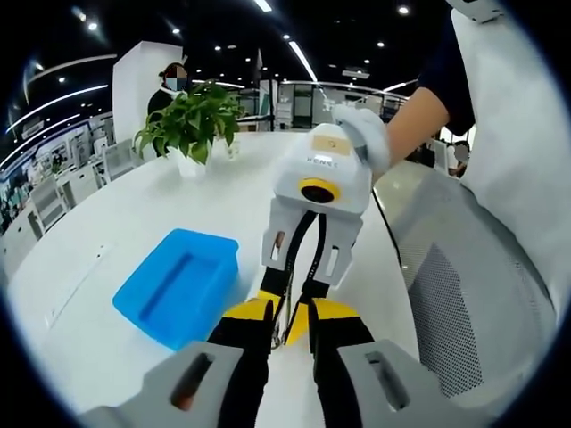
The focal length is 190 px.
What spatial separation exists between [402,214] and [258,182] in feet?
1.338

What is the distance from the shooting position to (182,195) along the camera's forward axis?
0.483 meters

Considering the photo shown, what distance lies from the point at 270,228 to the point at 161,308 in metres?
0.197

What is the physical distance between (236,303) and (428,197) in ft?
1.232

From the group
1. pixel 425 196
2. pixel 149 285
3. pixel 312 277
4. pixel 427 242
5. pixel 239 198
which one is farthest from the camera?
pixel 239 198

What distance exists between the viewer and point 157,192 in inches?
19.94

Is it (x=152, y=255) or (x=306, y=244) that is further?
(x=306, y=244)

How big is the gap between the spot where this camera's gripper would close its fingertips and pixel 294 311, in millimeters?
40

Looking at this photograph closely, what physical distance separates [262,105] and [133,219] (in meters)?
1.819

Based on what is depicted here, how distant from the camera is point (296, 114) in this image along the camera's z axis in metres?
5.332

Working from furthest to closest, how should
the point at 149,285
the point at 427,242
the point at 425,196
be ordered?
the point at 425,196, the point at 427,242, the point at 149,285

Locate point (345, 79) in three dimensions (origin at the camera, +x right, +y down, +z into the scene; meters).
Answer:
(1.721, -4.144, 4.504)

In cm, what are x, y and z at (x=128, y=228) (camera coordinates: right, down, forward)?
(-39.5, 3.4, 33.5)

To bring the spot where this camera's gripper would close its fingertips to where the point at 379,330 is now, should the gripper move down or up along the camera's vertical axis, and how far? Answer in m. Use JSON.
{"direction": "down", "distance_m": 0.085}

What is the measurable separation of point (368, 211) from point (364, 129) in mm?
349

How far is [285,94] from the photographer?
500.8 centimetres

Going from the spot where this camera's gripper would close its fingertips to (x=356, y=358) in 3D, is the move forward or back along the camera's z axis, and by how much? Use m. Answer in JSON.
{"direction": "back", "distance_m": 0.064}

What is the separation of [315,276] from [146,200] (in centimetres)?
56.6

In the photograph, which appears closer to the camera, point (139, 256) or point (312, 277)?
point (312, 277)

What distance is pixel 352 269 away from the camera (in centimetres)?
27.4

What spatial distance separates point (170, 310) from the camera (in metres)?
0.191

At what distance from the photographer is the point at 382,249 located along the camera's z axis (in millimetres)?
312

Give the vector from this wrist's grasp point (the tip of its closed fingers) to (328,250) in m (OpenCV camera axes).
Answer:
(0.030, -0.029, 0.039)

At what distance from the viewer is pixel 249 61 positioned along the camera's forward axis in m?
3.547

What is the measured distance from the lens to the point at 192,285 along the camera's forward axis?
23.2 cm

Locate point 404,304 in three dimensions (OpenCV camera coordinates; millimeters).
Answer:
(164, 127, 209)

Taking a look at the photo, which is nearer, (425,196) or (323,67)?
(425,196)
